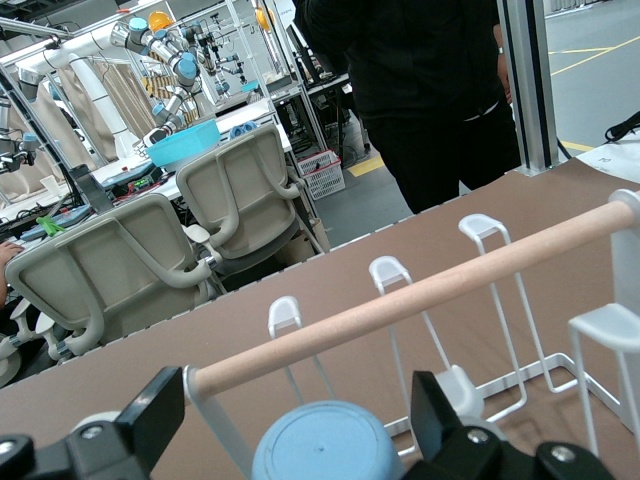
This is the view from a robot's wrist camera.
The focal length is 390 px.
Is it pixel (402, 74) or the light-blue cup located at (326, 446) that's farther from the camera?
Pixel (402, 74)
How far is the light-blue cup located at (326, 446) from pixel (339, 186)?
302.8 cm
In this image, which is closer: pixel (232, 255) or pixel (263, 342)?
Pixel (263, 342)
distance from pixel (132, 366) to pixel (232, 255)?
96.2 cm
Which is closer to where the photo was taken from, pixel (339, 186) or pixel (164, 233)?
Pixel (164, 233)
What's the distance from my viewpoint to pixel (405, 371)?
35.7 cm
